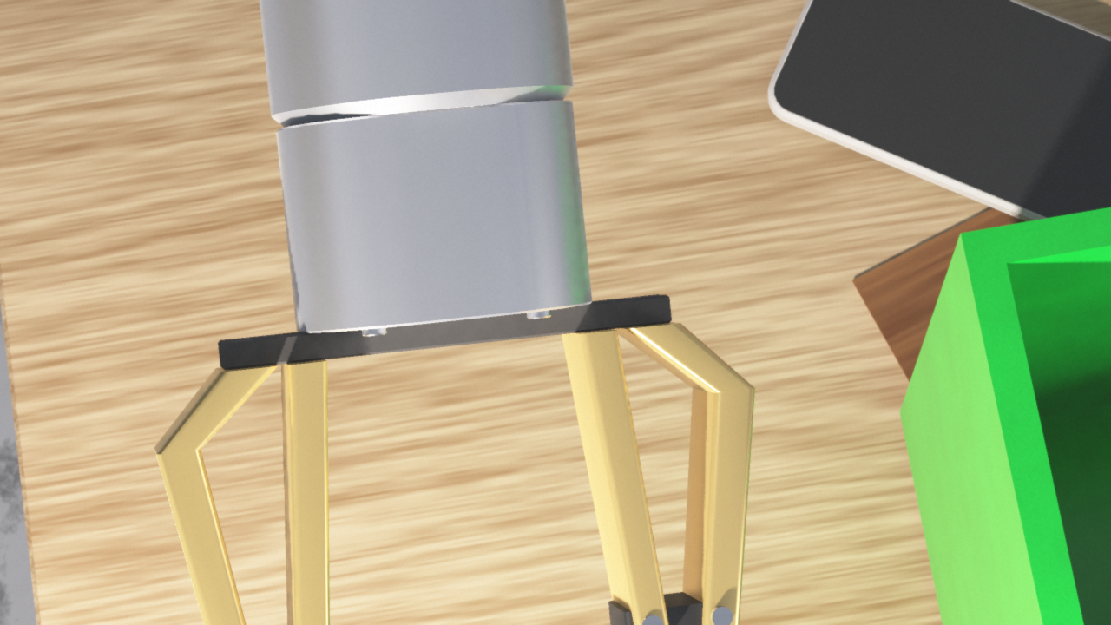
**How far into the scene is the point at x=351, y=128, counting from the camera in centimetres?**
Approx. 56.5 cm

**Please give distance of the point at x=691, y=9 from the point at x=867, y=142. (Unit: centimetres)**
Approx. 8.1 cm

**Estimate the true distance between the point at x=230, y=369 and the point at x=733, y=523. (Unit: centimetres)**
Approx. 11.0 cm

